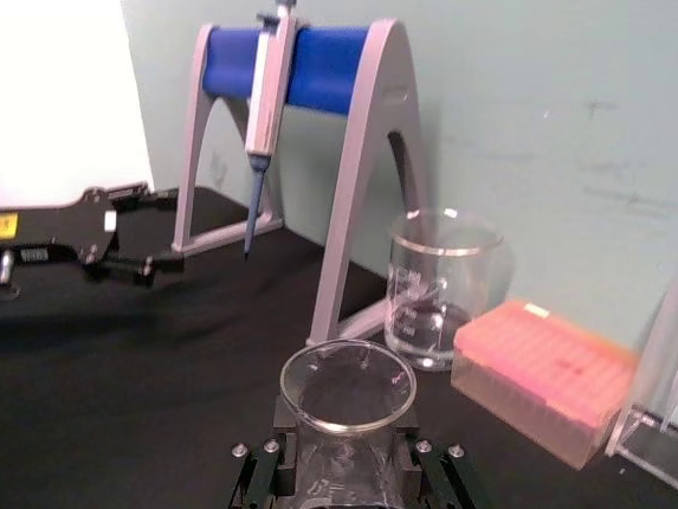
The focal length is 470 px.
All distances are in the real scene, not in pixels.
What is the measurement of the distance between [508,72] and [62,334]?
0.46m

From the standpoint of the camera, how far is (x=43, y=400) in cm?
35.9

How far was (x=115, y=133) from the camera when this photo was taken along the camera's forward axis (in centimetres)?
99.9

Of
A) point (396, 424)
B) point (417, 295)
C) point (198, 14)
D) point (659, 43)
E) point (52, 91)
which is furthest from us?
point (52, 91)

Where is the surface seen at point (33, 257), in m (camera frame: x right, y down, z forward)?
(-0.234, 0.002, 0.346)

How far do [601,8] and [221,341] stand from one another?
39.4 centimetres

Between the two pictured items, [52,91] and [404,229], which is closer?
[404,229]

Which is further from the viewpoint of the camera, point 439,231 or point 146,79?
point 146,79

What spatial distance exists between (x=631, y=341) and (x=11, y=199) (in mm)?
1069

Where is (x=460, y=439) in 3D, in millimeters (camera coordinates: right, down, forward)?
(88, 134, 337)

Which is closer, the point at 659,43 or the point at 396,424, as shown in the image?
the point at 396,424

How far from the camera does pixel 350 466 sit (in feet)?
0.46

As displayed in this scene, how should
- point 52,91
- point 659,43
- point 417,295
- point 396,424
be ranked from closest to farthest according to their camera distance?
point 396,424, point 659,43, point 417,295, point 52,91

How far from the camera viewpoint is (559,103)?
0.35 meters

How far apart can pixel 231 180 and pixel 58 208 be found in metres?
0.44

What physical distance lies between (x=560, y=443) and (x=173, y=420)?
27.8 centimetres

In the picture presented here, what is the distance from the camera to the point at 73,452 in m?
0.32

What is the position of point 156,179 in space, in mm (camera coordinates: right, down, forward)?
(-423, -174, 1067)

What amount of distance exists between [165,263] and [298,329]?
0.15m

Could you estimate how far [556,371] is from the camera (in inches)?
12.99

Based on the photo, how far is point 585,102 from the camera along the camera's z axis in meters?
0.34

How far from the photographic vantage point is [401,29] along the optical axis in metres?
0.35

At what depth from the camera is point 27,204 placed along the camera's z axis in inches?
37.05
